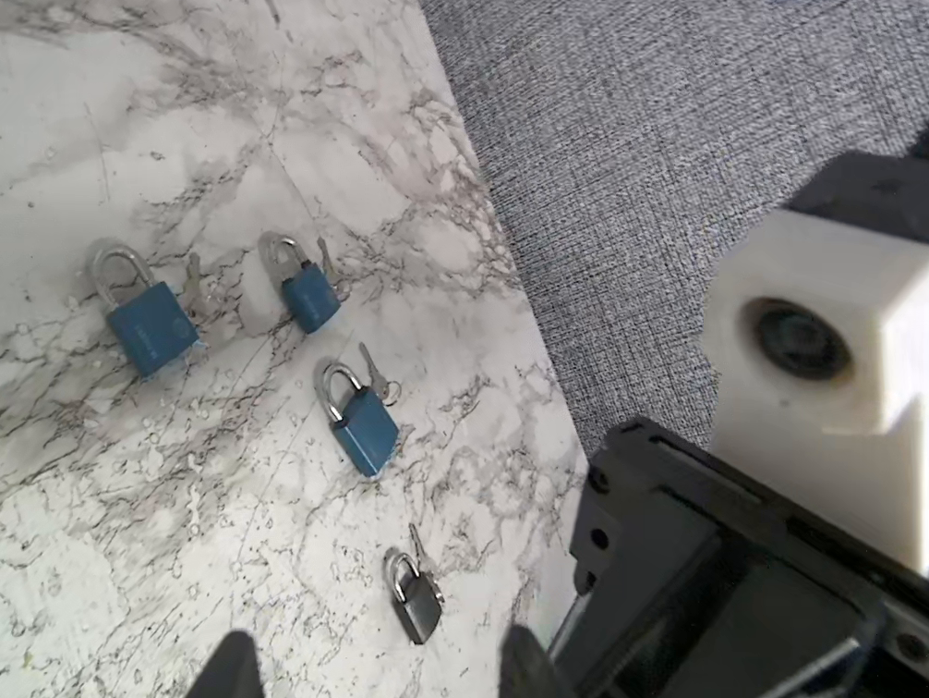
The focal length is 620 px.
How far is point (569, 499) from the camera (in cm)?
64.0
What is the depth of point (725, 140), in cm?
64.8
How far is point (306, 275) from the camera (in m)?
0.414
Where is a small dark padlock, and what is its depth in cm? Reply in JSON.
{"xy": [414, 589], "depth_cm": 40.7}
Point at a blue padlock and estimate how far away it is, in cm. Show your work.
Position in the image: (308, 292)
Edge pixels: (284, 234), (328, 319)
Size in the image = sqrt((328 - 284)^2 + (319 - 234)^2) = 96 px
True size: about 6.4 cm
Distance = focal length * true size / size in the image = 620 * 6.4 / 96 = 41.3 cm
